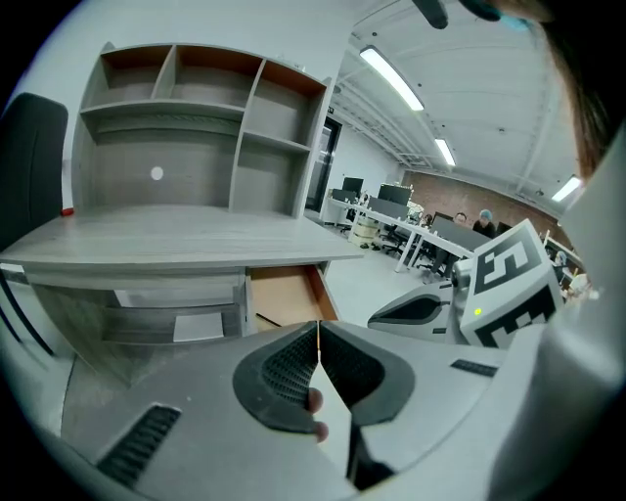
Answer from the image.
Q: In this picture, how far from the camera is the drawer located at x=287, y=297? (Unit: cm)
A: 36.2
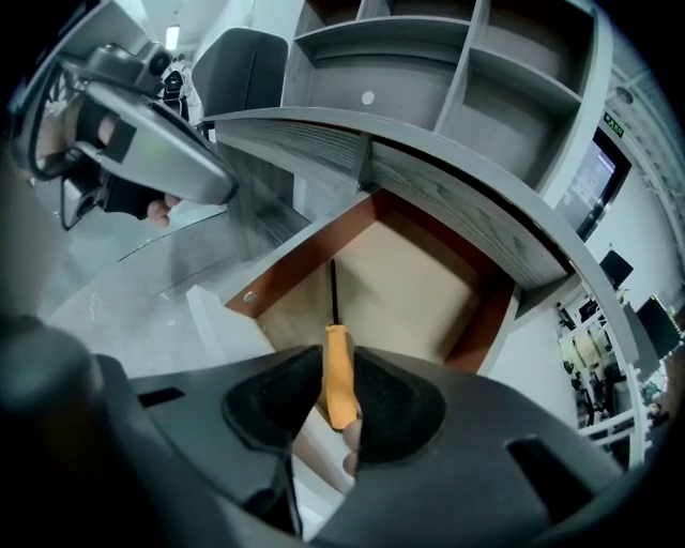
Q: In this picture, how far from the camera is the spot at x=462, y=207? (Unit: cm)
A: 11.2
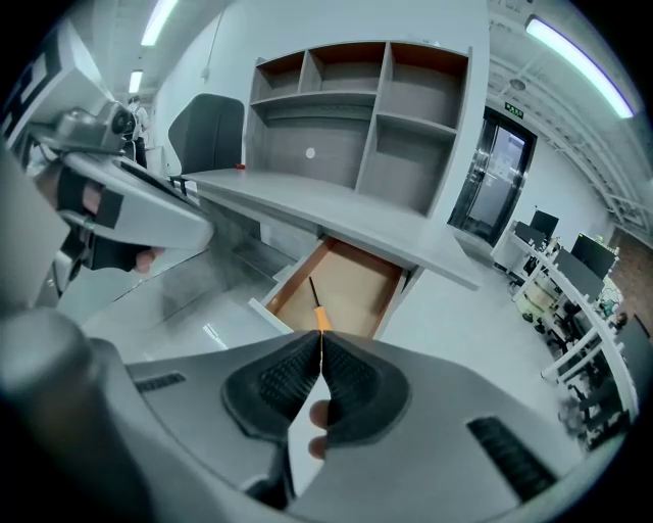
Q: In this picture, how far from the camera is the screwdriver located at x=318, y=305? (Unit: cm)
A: 30.0
